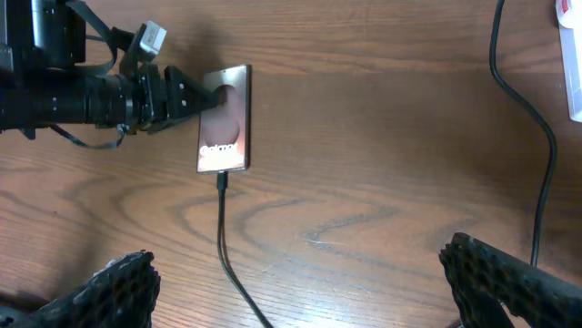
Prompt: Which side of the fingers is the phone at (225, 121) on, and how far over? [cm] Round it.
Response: left by 9

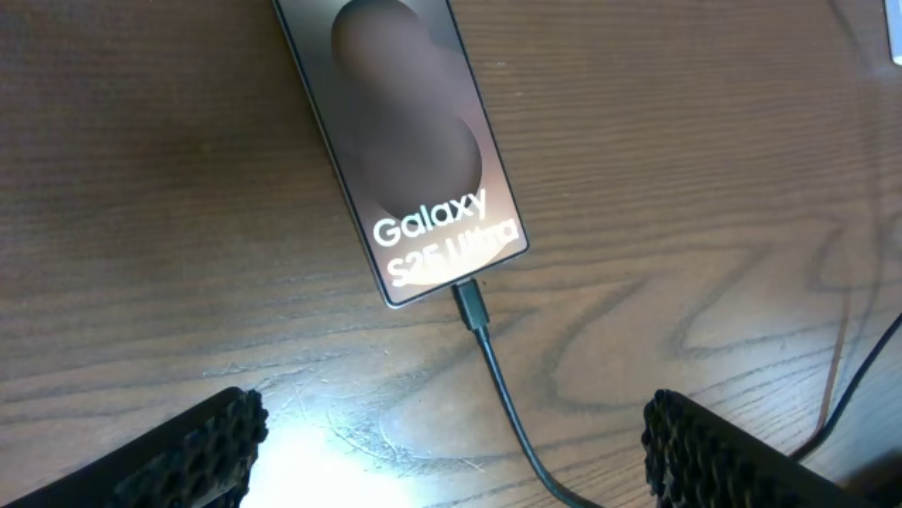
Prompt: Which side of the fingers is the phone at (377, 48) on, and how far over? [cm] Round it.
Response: left by 3

